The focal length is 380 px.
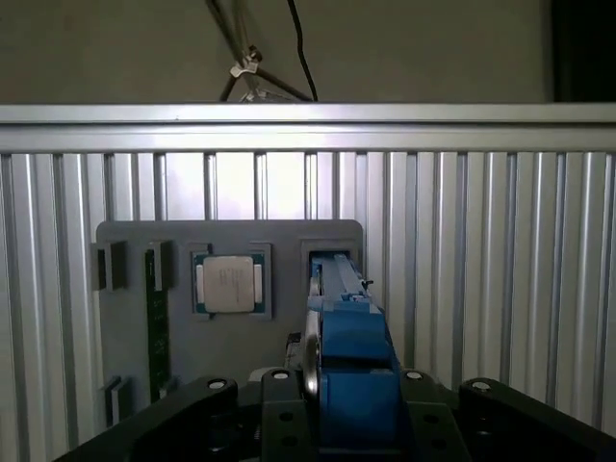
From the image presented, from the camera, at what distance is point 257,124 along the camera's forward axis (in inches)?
11.71

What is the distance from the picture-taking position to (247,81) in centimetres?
84.8

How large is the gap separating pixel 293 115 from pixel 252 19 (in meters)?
0.952

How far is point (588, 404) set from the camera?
31.2 cm

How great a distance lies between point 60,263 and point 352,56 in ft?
3.318

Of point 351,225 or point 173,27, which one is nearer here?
point 351,225

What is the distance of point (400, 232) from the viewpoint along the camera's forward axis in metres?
0.303

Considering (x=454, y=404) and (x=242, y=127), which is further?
(x=242, y=127)

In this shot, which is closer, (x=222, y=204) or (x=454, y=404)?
(x=454, y=404)

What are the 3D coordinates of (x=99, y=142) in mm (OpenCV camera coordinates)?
(-162, -73, 295)

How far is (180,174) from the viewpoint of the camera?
0.297 m

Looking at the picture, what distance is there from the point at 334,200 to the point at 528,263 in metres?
0.166

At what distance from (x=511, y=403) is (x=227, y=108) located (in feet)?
0.883

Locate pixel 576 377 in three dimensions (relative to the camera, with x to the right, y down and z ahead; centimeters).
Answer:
(22.2, 11.7, 31.1)

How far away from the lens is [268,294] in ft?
0.940

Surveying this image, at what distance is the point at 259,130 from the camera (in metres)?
0.297

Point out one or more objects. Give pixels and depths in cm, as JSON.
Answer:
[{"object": "grey fixture", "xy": [136, 250], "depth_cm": 29.0}, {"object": "green memory stick", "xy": [150, 328], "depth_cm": 27.2}, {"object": "disk", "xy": [351, 351], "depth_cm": 12.3}, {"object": "small white-topped chip", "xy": [229, 283], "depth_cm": 28.2}]

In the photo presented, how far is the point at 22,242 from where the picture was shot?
29.7 cm
